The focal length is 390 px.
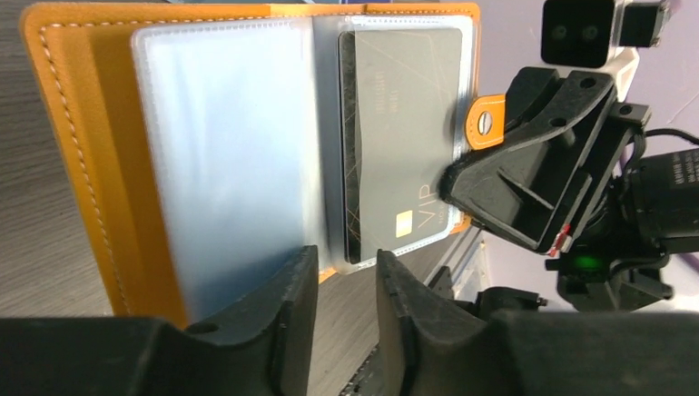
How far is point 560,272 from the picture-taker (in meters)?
0.308

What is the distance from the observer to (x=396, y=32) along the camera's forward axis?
13.5 cm

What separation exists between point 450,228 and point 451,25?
0.087 m

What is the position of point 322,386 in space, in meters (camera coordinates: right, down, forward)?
(-0.025, 0.176, 0.361)

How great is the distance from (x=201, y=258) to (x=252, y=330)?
0.052 meters

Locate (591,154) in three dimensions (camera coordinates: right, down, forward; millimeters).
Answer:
(131, -23, 211)

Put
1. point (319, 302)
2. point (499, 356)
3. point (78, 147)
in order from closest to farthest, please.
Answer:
point (499, 356)
point (78, 147)
point (319, 302)

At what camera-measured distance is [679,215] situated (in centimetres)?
23.6

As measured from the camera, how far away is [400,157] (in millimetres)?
152

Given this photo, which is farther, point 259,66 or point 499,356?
point 259,66

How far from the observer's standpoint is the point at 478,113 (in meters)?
0.162

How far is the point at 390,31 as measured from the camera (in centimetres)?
13.4

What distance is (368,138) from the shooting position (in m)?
0.143

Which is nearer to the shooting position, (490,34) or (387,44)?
(387,44)

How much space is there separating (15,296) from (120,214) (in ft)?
0.413

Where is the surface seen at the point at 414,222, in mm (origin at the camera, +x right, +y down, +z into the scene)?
(27, 10, 166)

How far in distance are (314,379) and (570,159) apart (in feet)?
0.915

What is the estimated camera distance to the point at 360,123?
0.140 meters

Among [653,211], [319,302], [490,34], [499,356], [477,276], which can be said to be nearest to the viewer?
[499,356]

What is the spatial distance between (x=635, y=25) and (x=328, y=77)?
7.76 inches

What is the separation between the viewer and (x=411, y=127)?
150 mm

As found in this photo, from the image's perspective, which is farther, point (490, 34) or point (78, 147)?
point (490, 34)

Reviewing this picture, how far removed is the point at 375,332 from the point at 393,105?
0.351m
